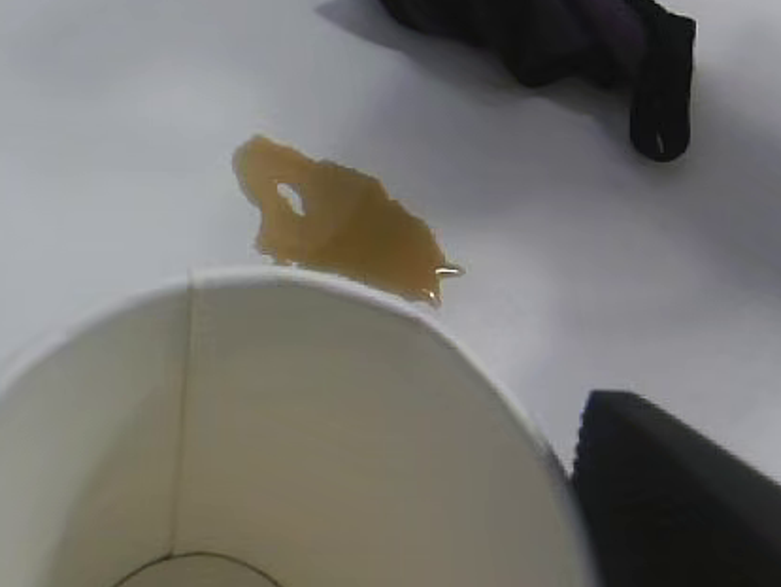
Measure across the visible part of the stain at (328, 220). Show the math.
Physical size ≈ 7.1 cm
Endpoints: (241, 189), (462, 269)
Size in pixels = √((462 − 241)² + (269 − 189)²) = 235 px
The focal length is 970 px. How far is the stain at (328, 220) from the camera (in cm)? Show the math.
Depth = focal length × physical size / size in pixels = 970 × 7.1 / 235 = 29.3 cm
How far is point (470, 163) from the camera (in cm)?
31.6
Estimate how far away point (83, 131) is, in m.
0.311
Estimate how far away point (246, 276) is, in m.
0.139
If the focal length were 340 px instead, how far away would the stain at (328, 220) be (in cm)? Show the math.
Depth = focal length × physical size / size in pixels = 340 × 7.1 / 235 = 10.3 cm
